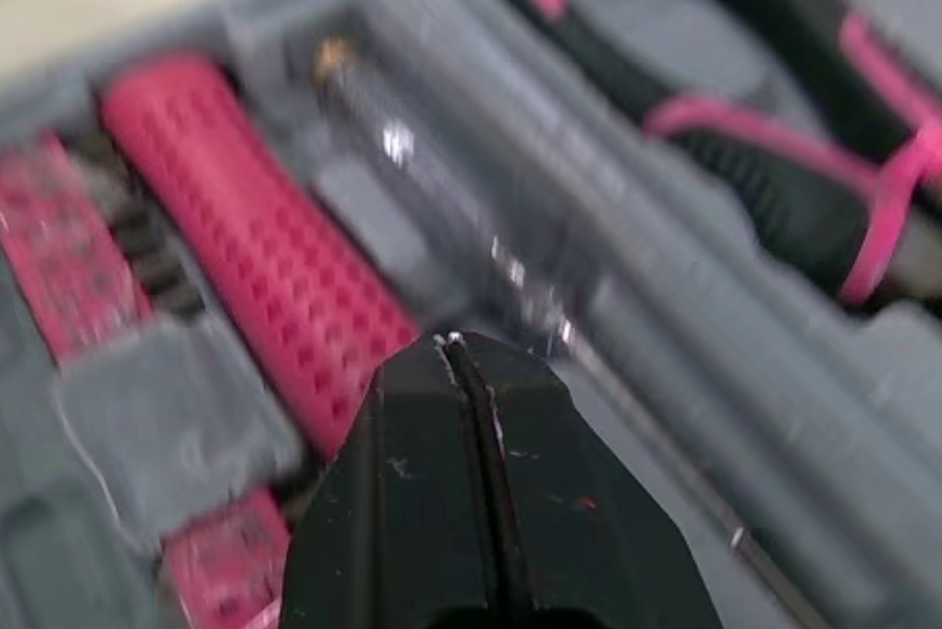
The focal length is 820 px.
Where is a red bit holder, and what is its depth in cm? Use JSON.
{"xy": [320, 320], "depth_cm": 12.3}
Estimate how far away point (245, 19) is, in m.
0.156
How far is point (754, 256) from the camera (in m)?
0.124
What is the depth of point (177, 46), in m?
0.154
